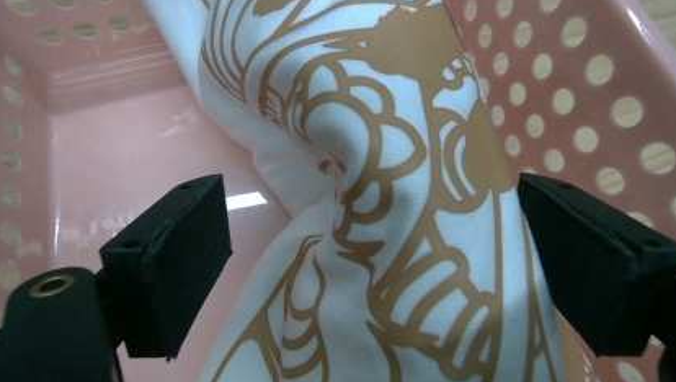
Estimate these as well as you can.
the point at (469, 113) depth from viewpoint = 72 mm
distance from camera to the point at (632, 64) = 95 mm
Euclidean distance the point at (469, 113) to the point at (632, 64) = 61 mm
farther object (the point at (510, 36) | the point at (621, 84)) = The point at (510, 36)
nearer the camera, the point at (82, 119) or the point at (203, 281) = The point at (203, 281)
